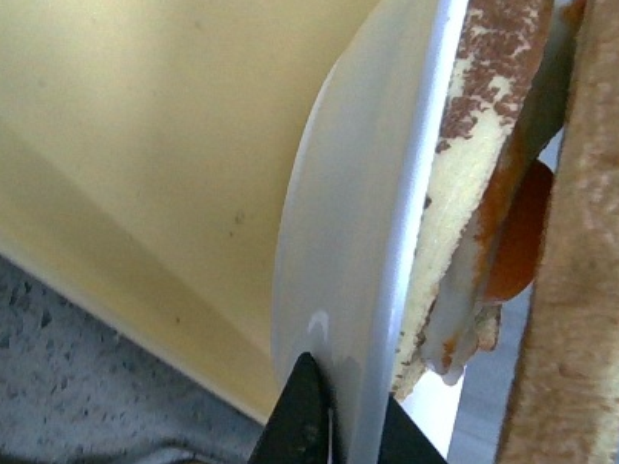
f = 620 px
1. Measure how far the spot at pixel (x=175, y=291) and the spot at pixel (x=238, y=395) are from each other. Give it in cm.
4.4 cm
2. Measure how far the spot at pixel (x=6, y=28) and the spot at pixel (x=194, y=237) are from each other. Give it in cm.
6.5 cm
3. Measure how far the spot at pixel (x=400, y=237) and the spot at pixel (x=166, y=404) are from each other. Give it in cm.
10.7 cm
4. How far away from the viewer does the spot at pixel (x=400, y=237) sit in cm?
7.0 cm
5. Quick one: depth of the spot at pixel (x=6, y=28) in cm?
10.1 cm
6. From where this photo was taken, how far away is the spot at pixel (x=166, y=404) in cm?
15.5 cm
7. I'm checking: the spot at pixel (x=194, y=237) further than 30 cm from the camera? Return a boolean.
false
8. Which has the lower depth value, the spot at pixel (x=607, y=96) or the spot at pixel (x=238, y=395)?
the spot at pixel (x=607, y=96)
